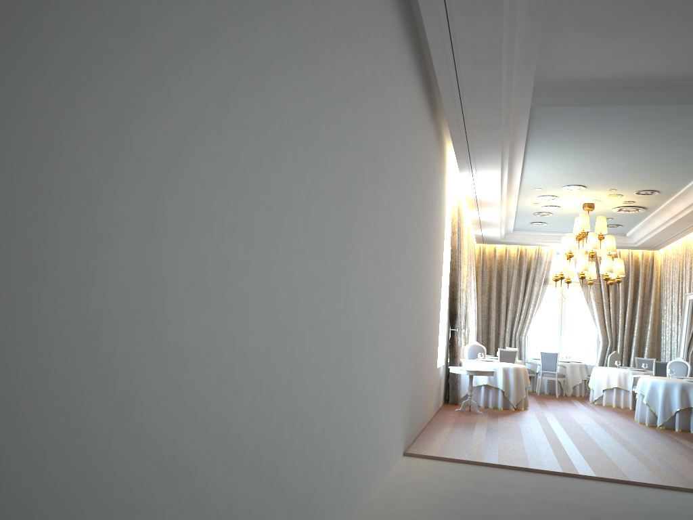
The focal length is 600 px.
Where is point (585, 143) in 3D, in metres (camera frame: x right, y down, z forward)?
(3.56, -1.74, 8.92)

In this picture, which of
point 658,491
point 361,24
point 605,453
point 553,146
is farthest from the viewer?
point 553,146

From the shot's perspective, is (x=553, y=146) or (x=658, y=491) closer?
(x=658, y=491)

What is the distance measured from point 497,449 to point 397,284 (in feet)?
9.54

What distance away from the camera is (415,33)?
626 cm

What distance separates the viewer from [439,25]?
5.30 metres

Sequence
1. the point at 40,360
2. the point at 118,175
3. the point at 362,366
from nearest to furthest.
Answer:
the point at 40,360 → the point at 118,175 → the point at 362,366

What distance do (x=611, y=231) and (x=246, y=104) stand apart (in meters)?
15.3

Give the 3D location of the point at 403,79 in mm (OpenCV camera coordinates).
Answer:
(541, -1706, 5678)

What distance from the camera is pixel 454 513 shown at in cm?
475

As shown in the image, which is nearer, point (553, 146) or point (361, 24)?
point (361, 24)

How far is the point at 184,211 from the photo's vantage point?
1.89m

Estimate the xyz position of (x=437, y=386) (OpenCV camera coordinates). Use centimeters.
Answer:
(157, 219, 1036)

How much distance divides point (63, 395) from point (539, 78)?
23.6 ft

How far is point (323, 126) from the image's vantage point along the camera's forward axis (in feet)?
10.8

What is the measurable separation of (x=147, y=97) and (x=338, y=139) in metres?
1.98

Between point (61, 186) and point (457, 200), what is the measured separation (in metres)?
10.7

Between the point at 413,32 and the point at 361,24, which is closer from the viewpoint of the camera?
the point at 361,24

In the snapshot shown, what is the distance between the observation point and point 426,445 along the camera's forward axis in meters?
7.30

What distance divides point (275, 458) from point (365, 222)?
2.06 metres

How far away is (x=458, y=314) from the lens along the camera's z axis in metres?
11.9

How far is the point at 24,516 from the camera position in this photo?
130 cm

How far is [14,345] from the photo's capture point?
125 cm
